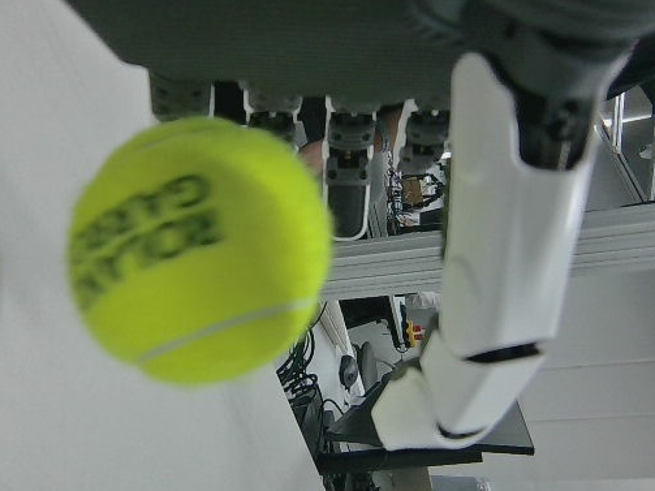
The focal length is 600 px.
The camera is 261 mm above the table.
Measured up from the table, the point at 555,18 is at 273 mm.
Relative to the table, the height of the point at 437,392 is 254 mm.
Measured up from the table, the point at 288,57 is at 239 mm.
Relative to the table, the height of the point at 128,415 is 0 mm.
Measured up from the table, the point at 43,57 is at 0 mm.
